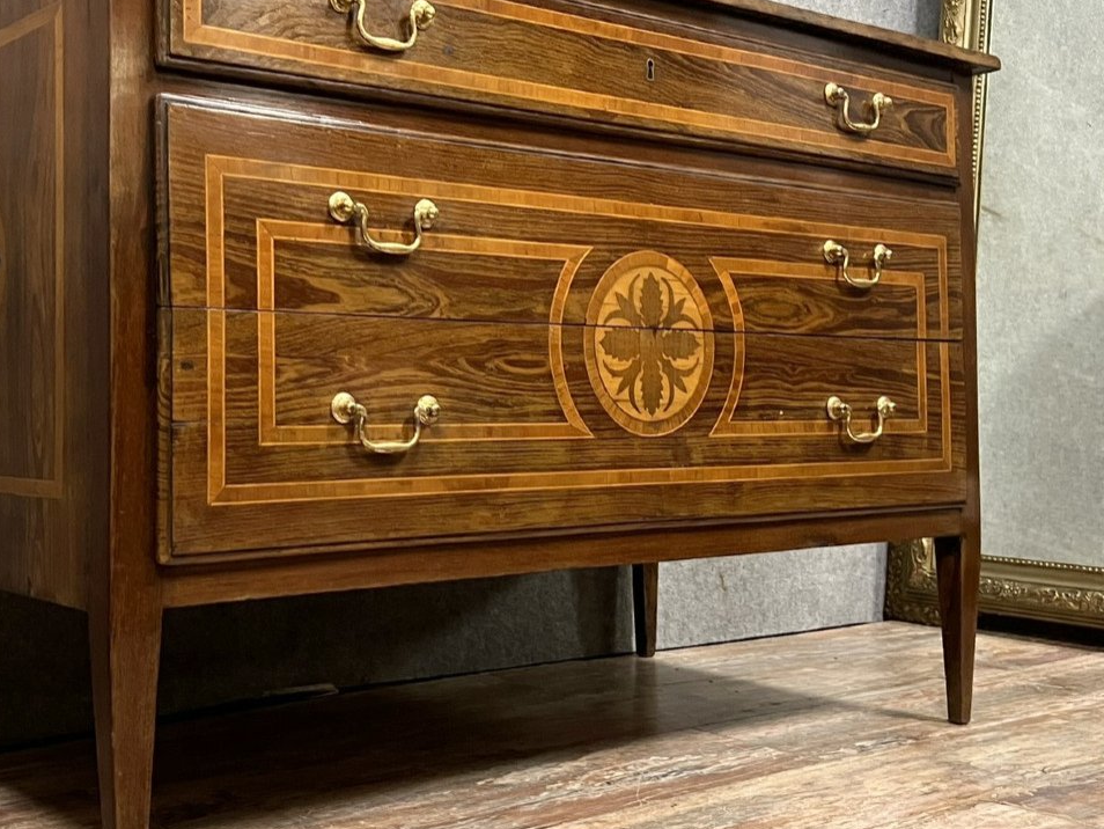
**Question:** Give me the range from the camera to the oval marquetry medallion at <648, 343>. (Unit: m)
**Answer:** 2.47

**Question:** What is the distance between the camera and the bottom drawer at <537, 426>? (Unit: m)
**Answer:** 2.37

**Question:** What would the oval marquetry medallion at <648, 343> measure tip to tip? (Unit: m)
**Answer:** 0.21

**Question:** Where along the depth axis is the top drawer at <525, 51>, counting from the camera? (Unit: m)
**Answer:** 2.38

